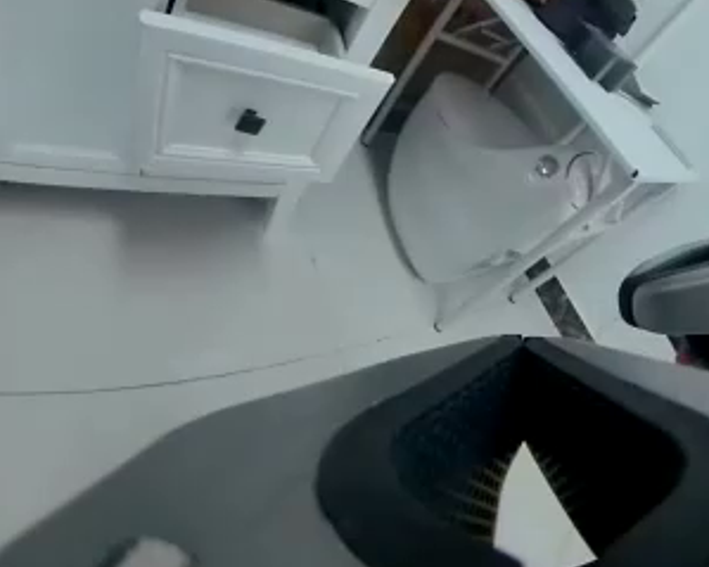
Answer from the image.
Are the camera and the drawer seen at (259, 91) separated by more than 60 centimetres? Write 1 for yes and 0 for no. 0
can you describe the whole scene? a white cabinet with a drawer pulled open stands at the top, beside a white-framed rack or table with dark items on top and a large pale object below. the floor is light with a thin dark line running across it. the grey and black body of the gripper fills the bottom of the view.
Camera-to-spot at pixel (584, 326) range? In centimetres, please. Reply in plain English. 109.5 centimetres.
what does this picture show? it's a tilted view from a gripper of a pale floor with a white cabinet that has an open drawer, next to a white rack with a big whitish container under it.
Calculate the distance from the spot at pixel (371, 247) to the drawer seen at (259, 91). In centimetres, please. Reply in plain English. That's roughly 72.7 centimetres.
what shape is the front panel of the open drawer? rectangular
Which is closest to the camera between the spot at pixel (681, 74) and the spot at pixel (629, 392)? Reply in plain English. That would be the spot at pixel (629, 392).
